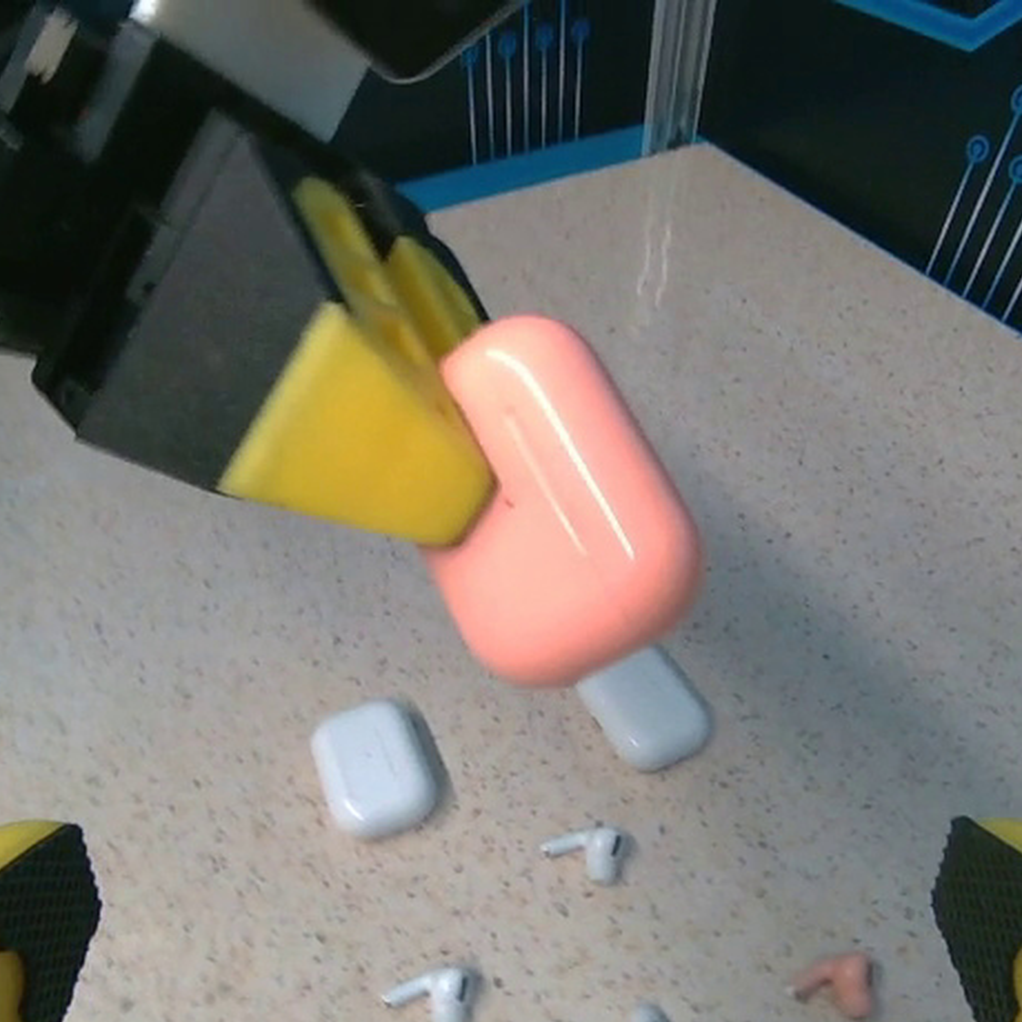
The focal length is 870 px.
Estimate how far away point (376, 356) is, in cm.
12.8
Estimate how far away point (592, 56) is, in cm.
79.5
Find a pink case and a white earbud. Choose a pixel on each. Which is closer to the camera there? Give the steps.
Pink case: at (574, 572), depth ≈ 13.6 cm
White earbud: at (449, 987), depth ≈ 30.8 cm
Compare the depths: 13.6 < 30.8
Closer to the camera: pink case
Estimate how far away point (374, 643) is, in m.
0.428
